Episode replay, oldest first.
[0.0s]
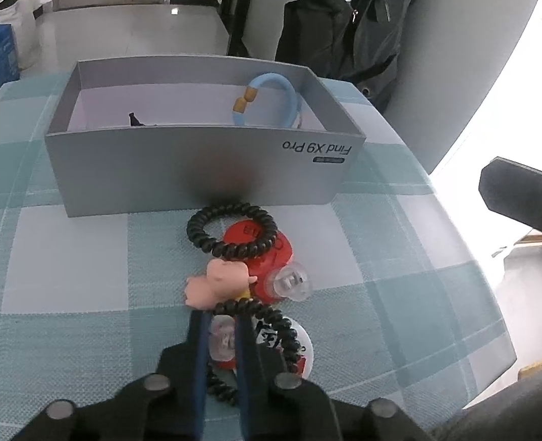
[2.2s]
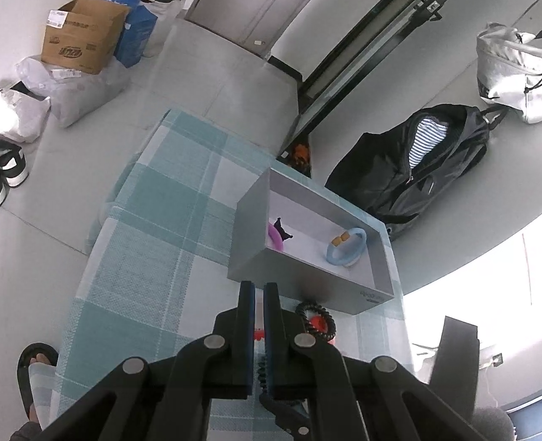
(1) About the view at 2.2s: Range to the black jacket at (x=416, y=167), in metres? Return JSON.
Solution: {"value_m": 0.490}
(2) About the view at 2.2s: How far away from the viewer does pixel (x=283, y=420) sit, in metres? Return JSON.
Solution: {"value_m": 0.148}
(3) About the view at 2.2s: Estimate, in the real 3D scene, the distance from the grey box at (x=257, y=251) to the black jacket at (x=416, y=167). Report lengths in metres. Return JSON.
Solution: {"value_m": 0.458}
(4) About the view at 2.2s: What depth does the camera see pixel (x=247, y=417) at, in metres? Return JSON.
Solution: {"value_m": 0.164}
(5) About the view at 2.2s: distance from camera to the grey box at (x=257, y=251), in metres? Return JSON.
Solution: {"value_m": 0.201}
